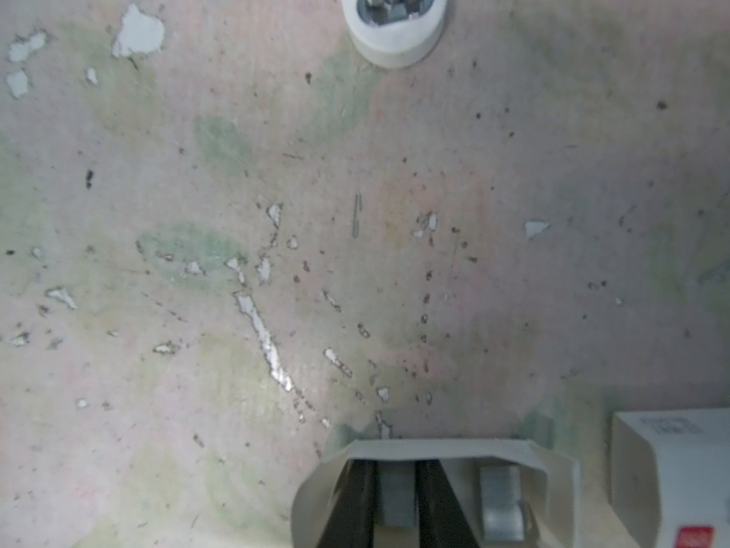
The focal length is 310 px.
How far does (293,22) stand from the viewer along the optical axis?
0.305 feet

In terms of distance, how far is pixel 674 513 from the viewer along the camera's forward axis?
0.218 ft

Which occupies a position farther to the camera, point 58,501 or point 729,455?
point 58,501

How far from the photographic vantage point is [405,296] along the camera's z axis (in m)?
0.092

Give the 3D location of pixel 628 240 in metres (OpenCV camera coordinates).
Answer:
(0.075, -0.009, 0.082)

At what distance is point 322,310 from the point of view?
0.314 feet

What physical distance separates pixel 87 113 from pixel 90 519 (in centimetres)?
12.5

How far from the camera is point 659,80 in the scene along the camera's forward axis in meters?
0.079

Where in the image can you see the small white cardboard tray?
(557, 479)

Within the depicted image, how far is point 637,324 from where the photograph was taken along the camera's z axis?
0.082m

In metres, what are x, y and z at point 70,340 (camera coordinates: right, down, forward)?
(-0.096, 0.021, 0.109)

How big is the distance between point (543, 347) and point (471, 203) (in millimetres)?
45

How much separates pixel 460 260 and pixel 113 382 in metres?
0.118

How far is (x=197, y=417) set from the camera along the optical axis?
0.104 meters

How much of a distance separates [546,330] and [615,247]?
2.9 cm

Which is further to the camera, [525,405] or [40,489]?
[40,489]

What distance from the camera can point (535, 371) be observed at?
0.286 feet
